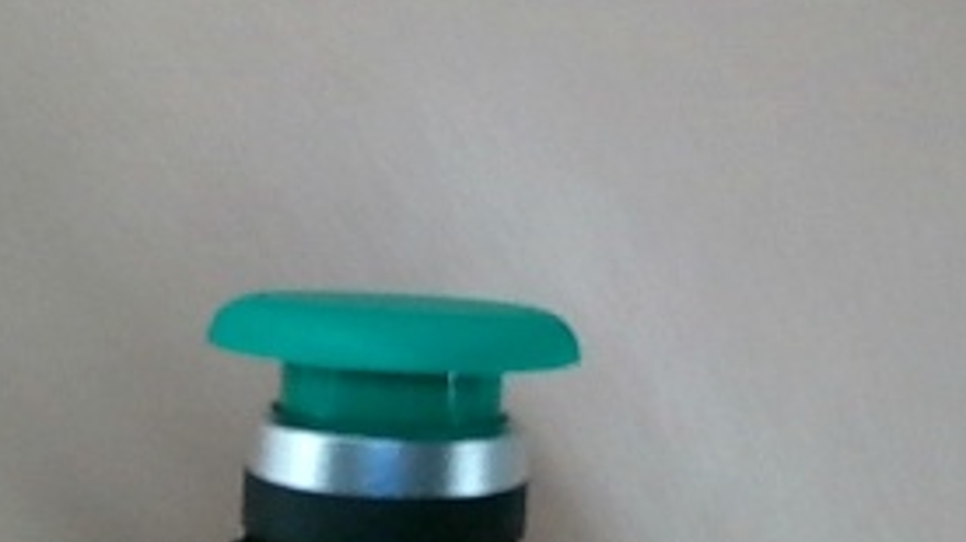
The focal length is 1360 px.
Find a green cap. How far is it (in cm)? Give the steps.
Position in the image: (397, 333)
Endpoints: (389, 434), (395, 298)
Span in the image = sqrt((395 - 389)**2 + (434 - 298)**2) = 136 px
Real span ~ 1.3 cm
Depth = focal length * real span / span in the image = 1360 * 1.3 / 136 = 13.0 cm
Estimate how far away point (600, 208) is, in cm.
27.8
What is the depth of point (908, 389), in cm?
27.3
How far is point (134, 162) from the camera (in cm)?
27.9
